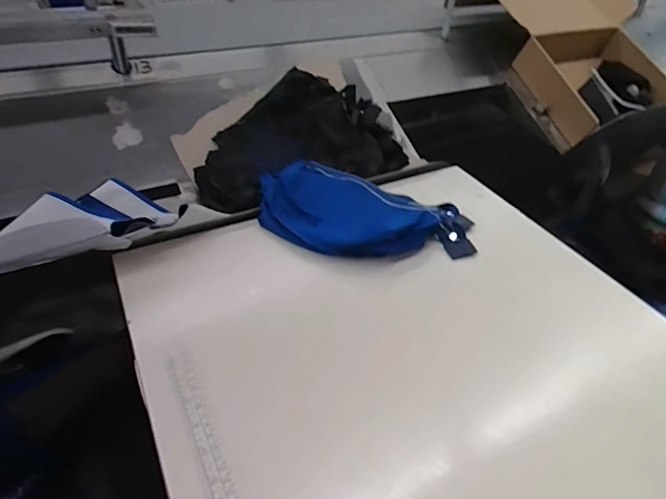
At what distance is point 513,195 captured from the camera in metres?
1.804

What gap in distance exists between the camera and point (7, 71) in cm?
68.2

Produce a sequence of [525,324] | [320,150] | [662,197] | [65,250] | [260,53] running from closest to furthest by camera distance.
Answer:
[65,250]
[525,324]
[320,150]
[260,53]
[662,197]

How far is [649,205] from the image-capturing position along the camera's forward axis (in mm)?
1338

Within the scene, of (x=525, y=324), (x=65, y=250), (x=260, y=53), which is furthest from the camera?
(x=260, y=53)

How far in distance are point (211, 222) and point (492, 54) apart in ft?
2.965

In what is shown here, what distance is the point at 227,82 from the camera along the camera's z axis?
0.795 metres

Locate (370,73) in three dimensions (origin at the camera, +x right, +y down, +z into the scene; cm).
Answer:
(7.9, -37.4, 95.0)

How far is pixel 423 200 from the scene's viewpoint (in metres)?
0.677

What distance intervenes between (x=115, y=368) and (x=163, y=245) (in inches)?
12.90

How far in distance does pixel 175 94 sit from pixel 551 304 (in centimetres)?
65.8

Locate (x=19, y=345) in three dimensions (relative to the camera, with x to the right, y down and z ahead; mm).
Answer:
(-526, 161, 748)

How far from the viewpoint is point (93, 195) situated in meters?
0.625

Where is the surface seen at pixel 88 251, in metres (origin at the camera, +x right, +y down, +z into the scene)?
(-0.267, 0.002, 0.488)

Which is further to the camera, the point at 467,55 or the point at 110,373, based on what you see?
the point at 467,55

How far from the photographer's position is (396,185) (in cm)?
68.9

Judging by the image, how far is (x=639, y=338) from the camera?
0.522m

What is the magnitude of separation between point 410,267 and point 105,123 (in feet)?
1.712

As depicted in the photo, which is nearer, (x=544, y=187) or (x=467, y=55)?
(x=467, y=55)

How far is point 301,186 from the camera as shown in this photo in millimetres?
622

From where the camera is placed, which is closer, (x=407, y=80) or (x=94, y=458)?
(x=94, y=458)

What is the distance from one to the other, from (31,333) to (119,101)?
413 millimetres

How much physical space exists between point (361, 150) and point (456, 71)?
22.54 inches
